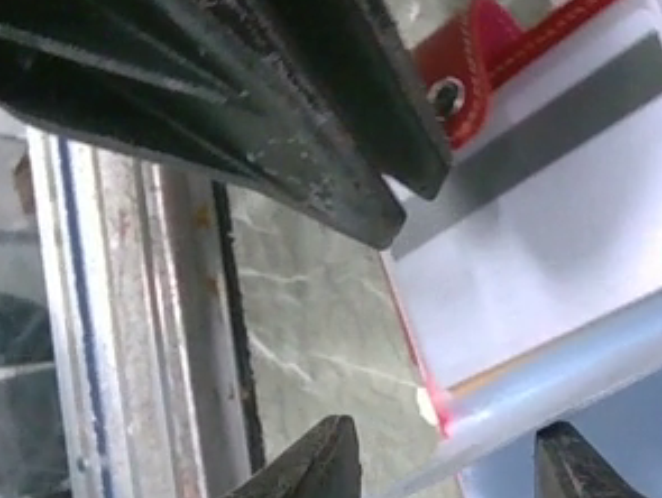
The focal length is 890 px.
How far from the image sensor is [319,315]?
0.860 feet

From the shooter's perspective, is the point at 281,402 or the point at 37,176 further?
the point at 37,176

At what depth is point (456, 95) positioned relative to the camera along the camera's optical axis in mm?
198

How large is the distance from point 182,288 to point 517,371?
15.3 centimetres

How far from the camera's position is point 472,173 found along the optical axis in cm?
21.0

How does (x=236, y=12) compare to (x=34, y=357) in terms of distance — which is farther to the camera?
(x=34, y=357)

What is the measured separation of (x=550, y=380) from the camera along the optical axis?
0.193 m

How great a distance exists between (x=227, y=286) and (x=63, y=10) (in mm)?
168

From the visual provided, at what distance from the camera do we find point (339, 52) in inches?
6.55

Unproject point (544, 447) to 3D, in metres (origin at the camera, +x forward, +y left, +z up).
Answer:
(0.123, -0.031, -0.029)

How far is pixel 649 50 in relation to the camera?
0.176 metres

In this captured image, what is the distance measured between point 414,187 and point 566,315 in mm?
45

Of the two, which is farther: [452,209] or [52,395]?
[52,395]

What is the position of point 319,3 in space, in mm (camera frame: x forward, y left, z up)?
(161, 1, 43)

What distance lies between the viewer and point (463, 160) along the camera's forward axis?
0.212 m

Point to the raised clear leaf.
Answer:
[642, 362]

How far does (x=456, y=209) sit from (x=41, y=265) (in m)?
0.248

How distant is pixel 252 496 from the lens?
111 millimetres
